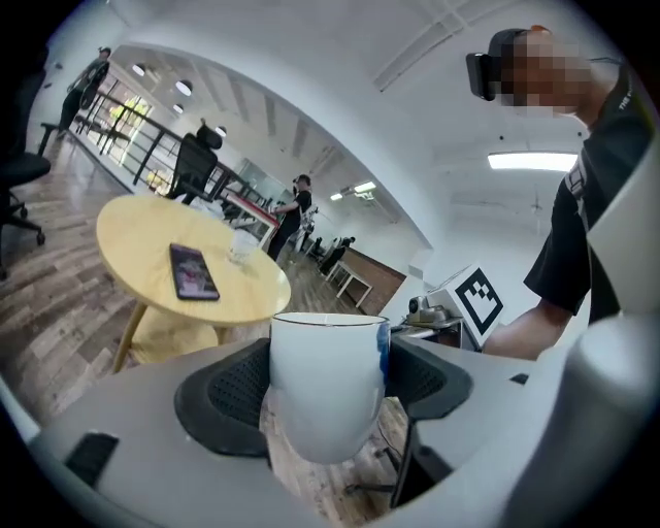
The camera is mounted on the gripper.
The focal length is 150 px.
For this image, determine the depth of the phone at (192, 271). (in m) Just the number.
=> 0.24
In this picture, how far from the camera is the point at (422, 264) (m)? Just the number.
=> 2.95
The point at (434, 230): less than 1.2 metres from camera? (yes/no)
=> no
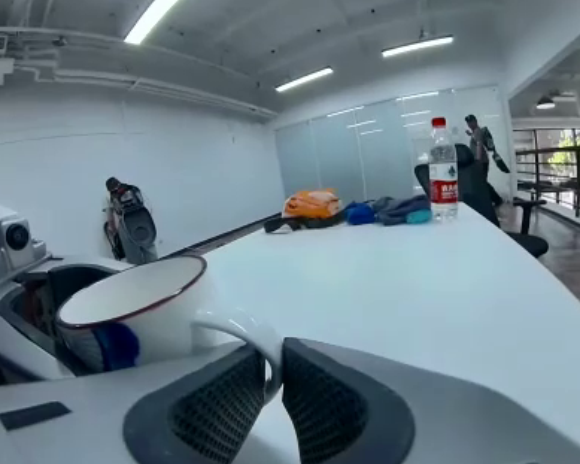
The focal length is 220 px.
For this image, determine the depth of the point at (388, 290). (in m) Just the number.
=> 0.26
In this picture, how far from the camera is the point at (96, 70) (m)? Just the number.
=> 2.00
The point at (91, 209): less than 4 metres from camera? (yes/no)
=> yes
